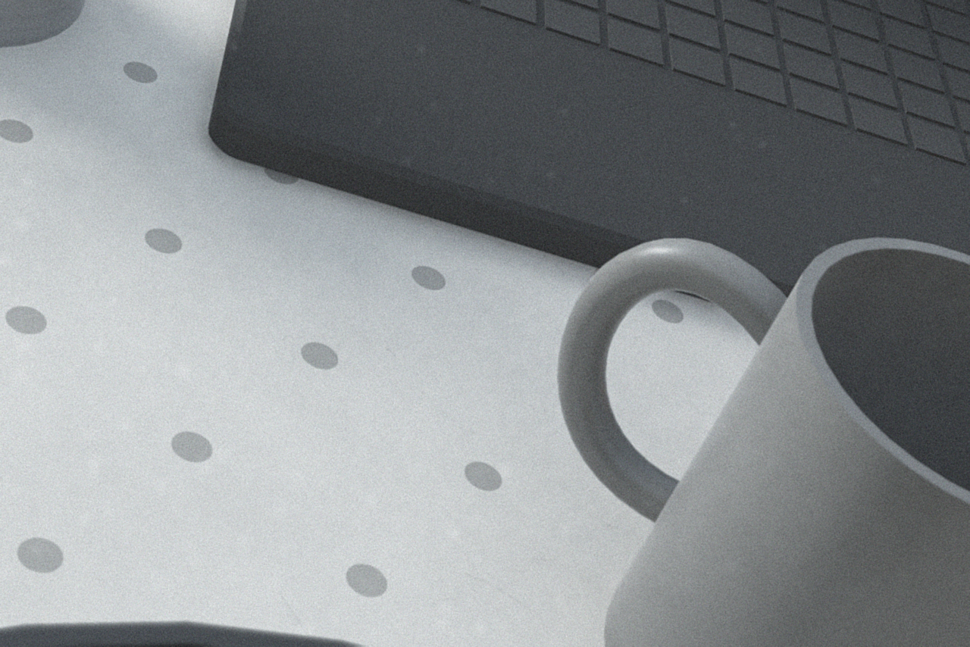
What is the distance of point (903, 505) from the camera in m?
0.332

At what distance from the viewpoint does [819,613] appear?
0.350m

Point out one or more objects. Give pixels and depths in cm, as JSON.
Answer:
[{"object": "mug", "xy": [796, 453], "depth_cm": 34.5}]

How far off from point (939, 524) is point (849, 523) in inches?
0.62

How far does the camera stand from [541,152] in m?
0.506

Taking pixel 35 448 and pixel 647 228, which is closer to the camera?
pixel 35 448

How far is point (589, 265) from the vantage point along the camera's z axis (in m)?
0.498

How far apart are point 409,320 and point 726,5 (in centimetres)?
19.4

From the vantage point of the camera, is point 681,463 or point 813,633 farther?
point 681,463

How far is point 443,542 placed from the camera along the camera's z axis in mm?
407

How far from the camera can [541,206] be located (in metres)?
0.488

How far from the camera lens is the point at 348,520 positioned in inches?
15.84

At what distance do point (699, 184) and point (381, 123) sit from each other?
87mm

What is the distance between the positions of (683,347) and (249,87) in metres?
0.122

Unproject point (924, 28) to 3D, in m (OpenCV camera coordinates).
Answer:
(0.140, -0.094, 0.640)

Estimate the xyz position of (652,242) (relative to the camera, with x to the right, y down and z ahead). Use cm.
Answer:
(3.2, -1.5, 38.4)

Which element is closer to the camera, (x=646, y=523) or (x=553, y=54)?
(x=646, y=523)

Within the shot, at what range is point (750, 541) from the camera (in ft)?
1.169
